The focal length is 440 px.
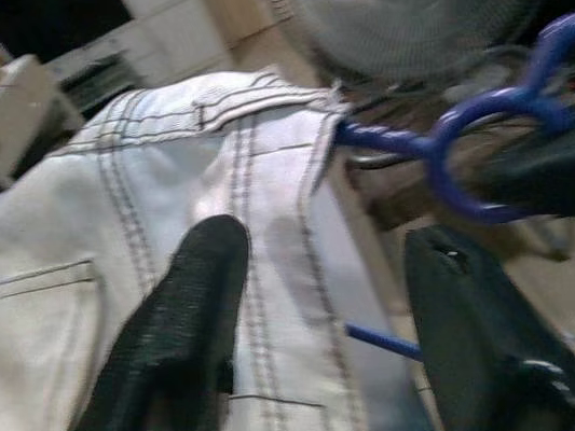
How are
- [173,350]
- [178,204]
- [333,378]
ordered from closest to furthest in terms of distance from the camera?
[173,350] → [333,378] → [178,204]

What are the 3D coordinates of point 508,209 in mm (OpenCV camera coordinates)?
(67, -2, 132)

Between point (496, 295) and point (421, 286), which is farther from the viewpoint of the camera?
point (421, 286)

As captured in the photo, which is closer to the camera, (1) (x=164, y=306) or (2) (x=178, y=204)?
(1) (x=164, y=306)

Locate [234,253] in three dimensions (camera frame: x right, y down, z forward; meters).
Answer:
(-0.010, 0.008, 0.087)

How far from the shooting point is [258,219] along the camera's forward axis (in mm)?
132

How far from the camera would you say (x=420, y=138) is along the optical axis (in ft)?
0.445

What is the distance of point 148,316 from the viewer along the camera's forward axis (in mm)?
68

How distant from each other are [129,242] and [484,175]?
125 mm

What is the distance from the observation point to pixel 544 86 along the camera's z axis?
129mm

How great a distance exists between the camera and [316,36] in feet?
2.404

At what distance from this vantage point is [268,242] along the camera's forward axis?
13.1 cm

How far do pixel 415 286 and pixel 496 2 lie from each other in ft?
2.511

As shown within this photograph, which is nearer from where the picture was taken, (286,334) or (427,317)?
(427,317)

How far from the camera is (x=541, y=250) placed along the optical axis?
1003 millimetres

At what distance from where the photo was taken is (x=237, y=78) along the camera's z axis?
153 mm

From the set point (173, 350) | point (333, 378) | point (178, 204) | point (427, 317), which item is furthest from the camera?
point (178, 204)

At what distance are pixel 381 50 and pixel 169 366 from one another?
2.510ft

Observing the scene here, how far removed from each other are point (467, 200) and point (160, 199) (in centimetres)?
10.5

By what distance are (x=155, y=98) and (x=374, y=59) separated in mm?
660

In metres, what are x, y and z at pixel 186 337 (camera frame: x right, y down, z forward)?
(-0.015, 0.018, 0.063)

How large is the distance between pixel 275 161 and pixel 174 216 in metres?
0.048

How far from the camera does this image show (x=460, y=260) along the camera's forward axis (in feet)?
0.266
